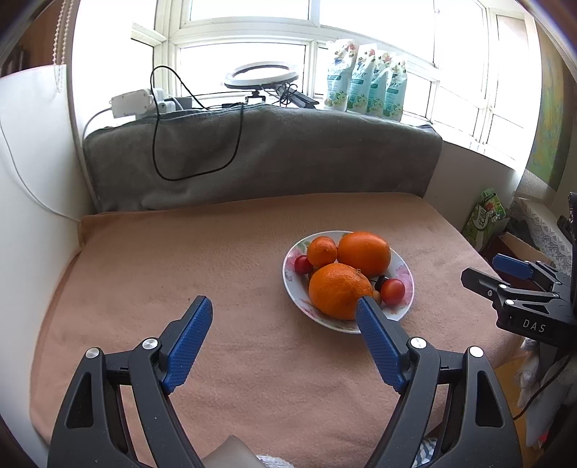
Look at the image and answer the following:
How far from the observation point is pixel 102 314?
0.223m

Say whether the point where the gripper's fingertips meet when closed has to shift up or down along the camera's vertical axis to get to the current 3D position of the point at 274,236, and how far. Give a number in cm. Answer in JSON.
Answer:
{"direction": "up", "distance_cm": 4.0}

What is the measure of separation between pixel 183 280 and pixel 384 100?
67.4 centimetres

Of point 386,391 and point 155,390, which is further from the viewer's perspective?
point 386,391

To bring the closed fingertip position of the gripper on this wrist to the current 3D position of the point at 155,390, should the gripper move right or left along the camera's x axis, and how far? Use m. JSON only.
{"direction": "left", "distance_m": 0.040}

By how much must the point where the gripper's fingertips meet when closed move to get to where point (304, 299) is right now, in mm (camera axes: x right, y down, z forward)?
(24, 36, 123)

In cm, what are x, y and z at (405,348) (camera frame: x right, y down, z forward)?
(4.5, 4.0, 6.6)

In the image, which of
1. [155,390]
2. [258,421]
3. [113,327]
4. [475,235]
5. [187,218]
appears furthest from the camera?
[475,235]

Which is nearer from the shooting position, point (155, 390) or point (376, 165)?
point (155, 390)

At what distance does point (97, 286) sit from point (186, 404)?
0.245 meters

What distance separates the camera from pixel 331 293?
217mm

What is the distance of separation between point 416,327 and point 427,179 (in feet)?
1.426

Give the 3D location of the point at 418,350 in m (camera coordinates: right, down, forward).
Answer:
(0.049, 0.041, 0.064)

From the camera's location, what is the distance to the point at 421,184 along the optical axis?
505 mm

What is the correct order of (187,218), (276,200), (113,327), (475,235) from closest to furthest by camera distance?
(113,327), (187,218), (276,200), (475,235)

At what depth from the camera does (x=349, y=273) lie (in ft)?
0.746

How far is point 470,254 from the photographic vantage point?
1.141ft

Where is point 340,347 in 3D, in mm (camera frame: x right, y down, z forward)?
(63, 122, 223)

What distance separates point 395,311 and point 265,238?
9.04 inches

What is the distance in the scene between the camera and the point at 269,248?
352 millimetres

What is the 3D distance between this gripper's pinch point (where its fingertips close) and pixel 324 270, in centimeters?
11.6

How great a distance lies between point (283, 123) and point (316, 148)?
78 mm

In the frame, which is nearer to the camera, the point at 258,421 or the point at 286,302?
the point at 258,421

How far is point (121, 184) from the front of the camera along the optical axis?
0.355 metres

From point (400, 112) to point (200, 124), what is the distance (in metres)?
0.569

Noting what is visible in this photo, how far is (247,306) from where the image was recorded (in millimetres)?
267

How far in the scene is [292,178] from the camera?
0.417 meters
